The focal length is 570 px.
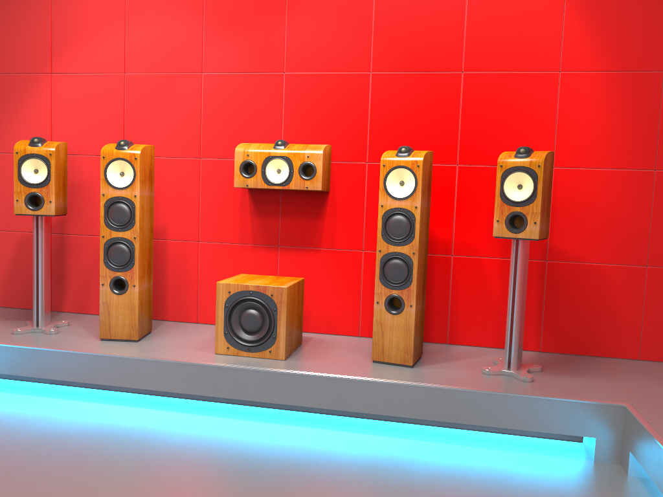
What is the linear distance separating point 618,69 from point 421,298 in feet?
5.16

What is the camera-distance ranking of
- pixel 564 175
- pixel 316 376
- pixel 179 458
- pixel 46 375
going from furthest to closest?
pixel 564 175 → pixel 46 375 → pixel 316 376 → pixel 179 458

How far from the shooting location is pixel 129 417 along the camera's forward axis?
104 inches

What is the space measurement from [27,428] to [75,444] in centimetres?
30

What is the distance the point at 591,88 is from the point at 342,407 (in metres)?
2.06

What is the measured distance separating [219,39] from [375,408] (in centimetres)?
226

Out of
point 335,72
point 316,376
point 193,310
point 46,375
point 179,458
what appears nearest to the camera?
point 179,458

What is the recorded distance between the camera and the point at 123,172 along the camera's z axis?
2959 millimetres

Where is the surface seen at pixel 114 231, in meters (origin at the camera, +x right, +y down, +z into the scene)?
(-1.12, -0.09, 2.96)

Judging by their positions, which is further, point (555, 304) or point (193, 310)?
point (193, 310)

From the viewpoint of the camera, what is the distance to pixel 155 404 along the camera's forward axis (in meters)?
2.82

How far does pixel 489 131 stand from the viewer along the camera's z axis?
3.10 metres

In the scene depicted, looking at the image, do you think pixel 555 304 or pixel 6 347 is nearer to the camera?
pixel 6 347

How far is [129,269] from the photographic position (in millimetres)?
2974

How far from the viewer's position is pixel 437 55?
3125 millimetres

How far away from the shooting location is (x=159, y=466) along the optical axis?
85.6 inches

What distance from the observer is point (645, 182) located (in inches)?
117

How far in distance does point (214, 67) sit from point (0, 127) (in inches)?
58.6

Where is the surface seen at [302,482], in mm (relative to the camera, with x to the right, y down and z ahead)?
(-105, 853, 2092)

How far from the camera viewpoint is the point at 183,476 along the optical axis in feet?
6.89

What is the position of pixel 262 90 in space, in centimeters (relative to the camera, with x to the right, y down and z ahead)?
(-40, -91, 332)

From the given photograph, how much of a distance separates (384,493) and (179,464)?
790 mm
